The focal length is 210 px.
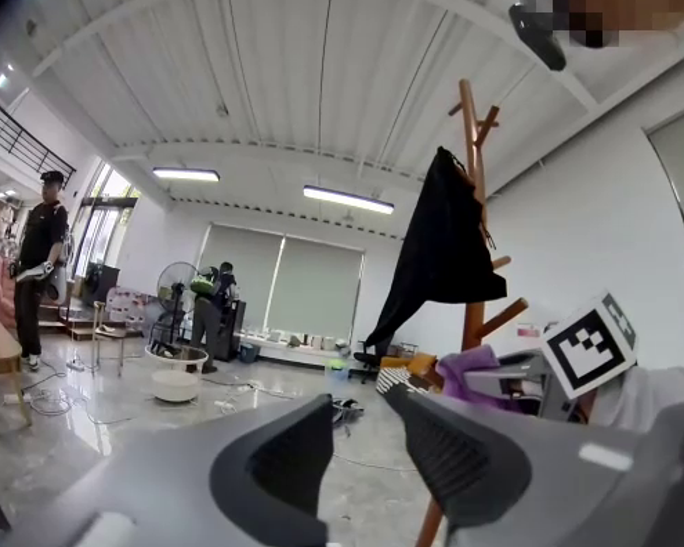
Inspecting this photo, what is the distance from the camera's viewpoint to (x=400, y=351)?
3626mm

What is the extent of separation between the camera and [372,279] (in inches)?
163.93

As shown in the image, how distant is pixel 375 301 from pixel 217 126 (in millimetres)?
3725

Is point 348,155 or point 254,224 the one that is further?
point 254,224

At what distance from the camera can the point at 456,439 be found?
60 mm

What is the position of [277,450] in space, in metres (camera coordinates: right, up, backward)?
(-0.027, -0.066, -0.062)

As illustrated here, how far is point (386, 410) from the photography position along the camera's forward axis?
2095 mm

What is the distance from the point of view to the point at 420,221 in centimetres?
30.4

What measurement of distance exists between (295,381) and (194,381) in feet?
4.731

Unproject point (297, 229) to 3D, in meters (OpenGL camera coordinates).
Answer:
(-0.895, 0.880, -4.222)

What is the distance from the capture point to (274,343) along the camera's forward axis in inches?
147.01

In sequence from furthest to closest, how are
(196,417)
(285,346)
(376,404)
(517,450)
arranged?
(285,346)
(376,404)
(196,417)
(517,450)

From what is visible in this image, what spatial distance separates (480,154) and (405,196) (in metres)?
2.707

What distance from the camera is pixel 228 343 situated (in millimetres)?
3158

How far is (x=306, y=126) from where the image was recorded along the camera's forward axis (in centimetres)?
200.6

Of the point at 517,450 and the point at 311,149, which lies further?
the point at 311,149

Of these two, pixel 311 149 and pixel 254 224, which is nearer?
pixel 311 149

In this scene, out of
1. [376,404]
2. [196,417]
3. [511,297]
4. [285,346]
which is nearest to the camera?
[196,417]

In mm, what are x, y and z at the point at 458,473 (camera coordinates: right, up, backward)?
(45, -81, -54)

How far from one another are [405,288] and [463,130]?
2.164m

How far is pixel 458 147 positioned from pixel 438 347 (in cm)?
253.3

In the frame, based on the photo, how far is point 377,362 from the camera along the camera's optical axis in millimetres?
3362

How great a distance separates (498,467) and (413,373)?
10.070 feet
